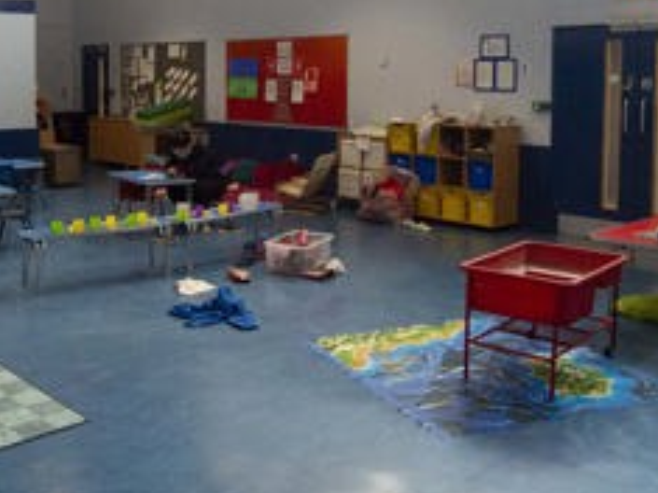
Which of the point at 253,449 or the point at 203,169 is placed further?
the point at 203,169

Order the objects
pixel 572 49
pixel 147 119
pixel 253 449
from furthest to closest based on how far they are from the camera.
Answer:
pixel 147 119 > pixel 572 49 > pixel 253 449

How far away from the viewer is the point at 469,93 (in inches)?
364

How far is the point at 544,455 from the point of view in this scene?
4008 millimetres

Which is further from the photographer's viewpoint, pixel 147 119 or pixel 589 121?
pixel 147 119

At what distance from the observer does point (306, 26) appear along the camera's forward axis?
10.8m

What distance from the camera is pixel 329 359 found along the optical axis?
5.09 m

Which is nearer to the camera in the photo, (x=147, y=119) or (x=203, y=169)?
(x=203, y=169)

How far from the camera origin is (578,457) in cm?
399

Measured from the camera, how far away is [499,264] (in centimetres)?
506

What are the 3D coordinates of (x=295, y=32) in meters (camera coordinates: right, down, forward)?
(-0.47, -2.90, 10.99)

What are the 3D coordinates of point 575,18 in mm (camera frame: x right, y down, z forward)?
(2377, -2256, 8193)

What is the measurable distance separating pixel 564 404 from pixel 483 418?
0.49 m

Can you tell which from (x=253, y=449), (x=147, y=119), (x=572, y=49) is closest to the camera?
(x=253, y=449)

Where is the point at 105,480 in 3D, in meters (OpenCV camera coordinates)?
(-0.95, 0.96, 3.60)

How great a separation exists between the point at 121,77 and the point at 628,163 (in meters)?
8.97

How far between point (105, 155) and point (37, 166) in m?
4.88

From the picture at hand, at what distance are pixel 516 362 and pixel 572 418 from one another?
732 mm

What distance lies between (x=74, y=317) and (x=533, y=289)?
312 centimetres

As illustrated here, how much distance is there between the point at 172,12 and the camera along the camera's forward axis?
12764 mm

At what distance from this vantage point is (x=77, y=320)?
5.72m

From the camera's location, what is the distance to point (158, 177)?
27.4ft

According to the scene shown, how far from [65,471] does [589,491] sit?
218 cm
